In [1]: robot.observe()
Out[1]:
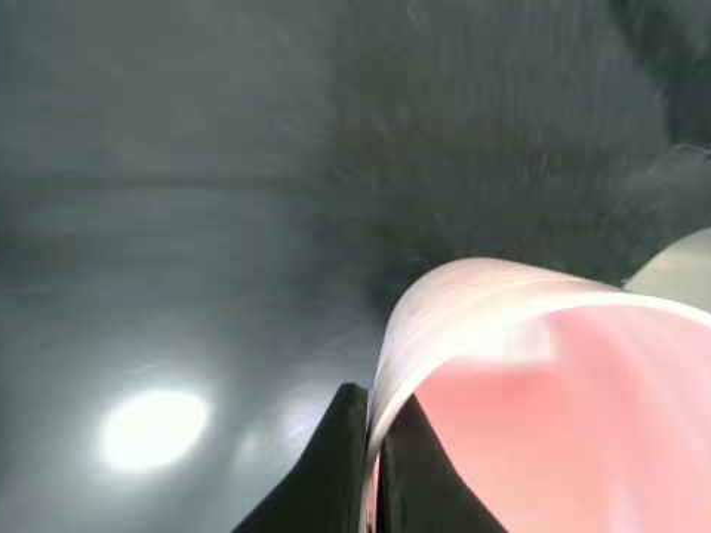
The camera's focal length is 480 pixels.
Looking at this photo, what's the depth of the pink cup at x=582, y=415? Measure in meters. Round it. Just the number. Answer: 0.15
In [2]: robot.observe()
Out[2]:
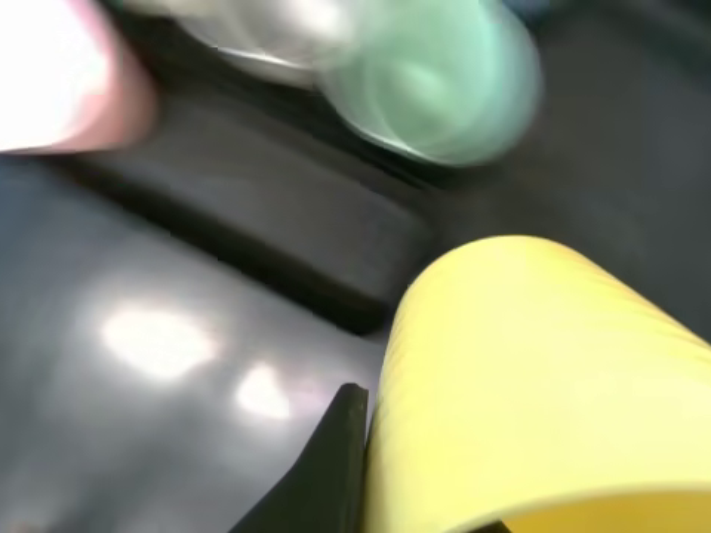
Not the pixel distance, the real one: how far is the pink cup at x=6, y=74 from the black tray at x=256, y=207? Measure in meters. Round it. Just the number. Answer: 0.14
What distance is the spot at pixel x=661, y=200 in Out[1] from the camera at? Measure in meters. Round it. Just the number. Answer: 0.19
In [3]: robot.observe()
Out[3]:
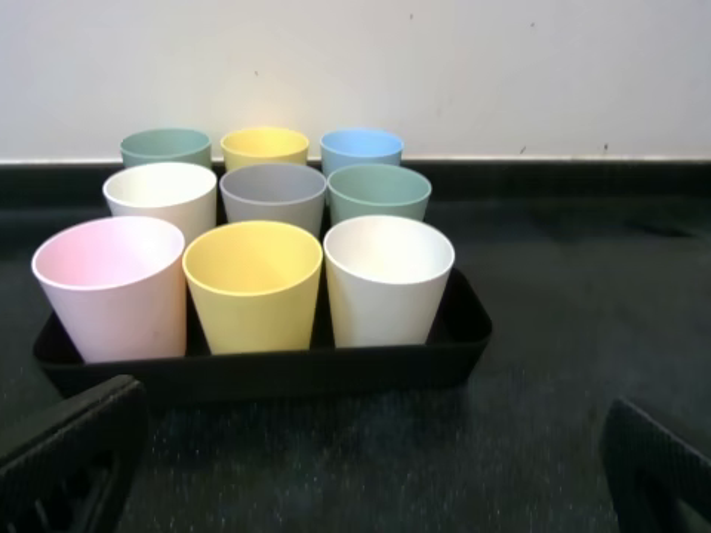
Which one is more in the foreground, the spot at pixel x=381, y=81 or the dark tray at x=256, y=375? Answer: dark tray at x=256, y=375
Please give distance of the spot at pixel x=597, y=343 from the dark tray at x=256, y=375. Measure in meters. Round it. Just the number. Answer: 0.24
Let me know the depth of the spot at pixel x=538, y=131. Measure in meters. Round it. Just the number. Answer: 0.51
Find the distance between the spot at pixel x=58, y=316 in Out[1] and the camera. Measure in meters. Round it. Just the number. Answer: 0.17
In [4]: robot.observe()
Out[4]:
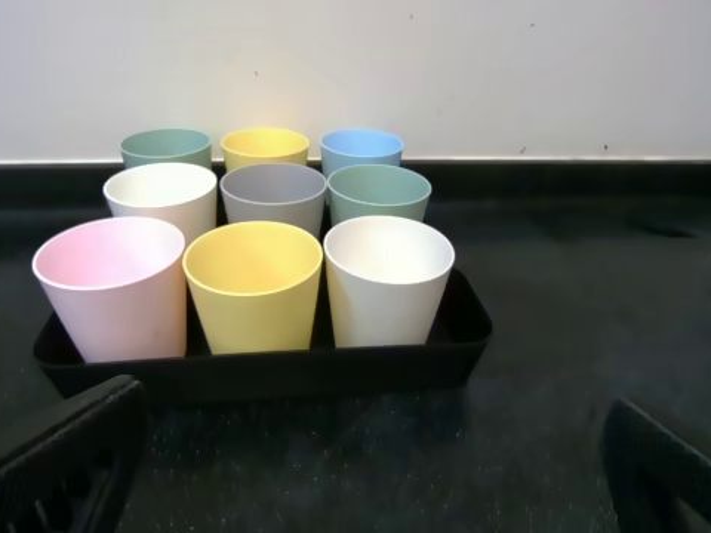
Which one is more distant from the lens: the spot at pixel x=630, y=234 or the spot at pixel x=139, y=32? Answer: spot at pixel x=630, y=234
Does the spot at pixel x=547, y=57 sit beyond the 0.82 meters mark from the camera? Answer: no
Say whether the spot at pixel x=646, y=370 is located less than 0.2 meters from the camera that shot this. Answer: no
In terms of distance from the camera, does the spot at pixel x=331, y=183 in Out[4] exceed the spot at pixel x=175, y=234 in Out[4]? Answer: yes
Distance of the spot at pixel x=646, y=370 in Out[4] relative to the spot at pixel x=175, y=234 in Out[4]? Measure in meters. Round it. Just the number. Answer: 0.32
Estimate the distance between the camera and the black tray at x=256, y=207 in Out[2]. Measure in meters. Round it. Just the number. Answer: 0.29
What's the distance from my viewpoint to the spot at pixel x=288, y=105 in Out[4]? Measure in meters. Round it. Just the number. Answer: 0.46
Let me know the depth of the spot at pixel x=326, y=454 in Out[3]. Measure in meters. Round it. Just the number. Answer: 0.26
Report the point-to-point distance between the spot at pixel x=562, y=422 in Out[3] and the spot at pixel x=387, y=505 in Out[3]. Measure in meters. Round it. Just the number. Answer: 0.12
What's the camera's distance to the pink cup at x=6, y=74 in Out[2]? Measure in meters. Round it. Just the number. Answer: 0.20
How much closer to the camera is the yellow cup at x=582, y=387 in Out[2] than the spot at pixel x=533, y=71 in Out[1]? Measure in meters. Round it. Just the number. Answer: 0.12
